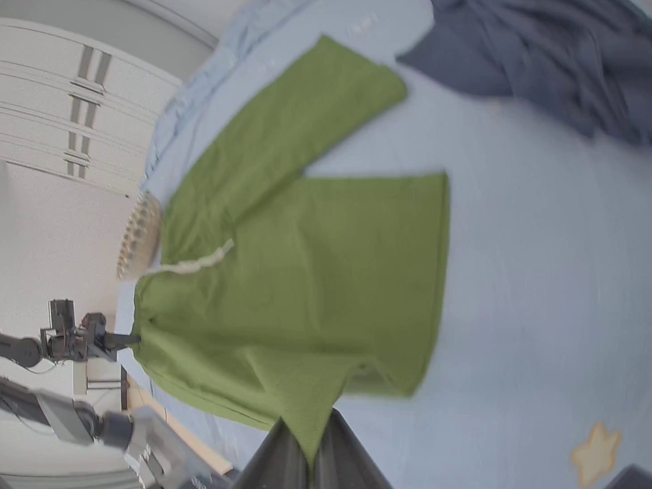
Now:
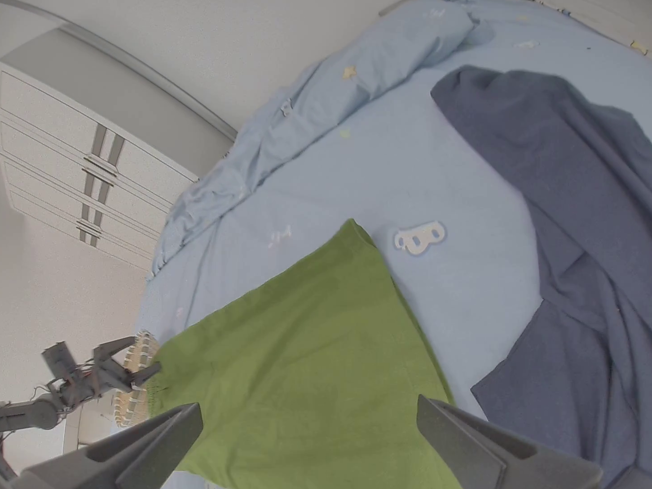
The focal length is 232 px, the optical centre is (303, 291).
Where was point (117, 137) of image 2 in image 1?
[103, 55]
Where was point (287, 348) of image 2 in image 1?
[270, 108]
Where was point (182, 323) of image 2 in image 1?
[180, 175]
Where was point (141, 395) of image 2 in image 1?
[142, 234]
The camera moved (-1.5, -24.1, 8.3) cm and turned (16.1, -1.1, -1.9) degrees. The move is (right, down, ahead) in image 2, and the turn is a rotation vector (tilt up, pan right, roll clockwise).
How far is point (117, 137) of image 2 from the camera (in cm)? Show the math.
In image 1: (103, 55)
Lens distortion: too large to triangulate
Estimated depth ≈ 87.9 cm
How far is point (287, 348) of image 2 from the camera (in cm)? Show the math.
In image 1: (270, 108)
Lens distortion: too large to triangulate
Estimated depth ≈ 25.9 cm
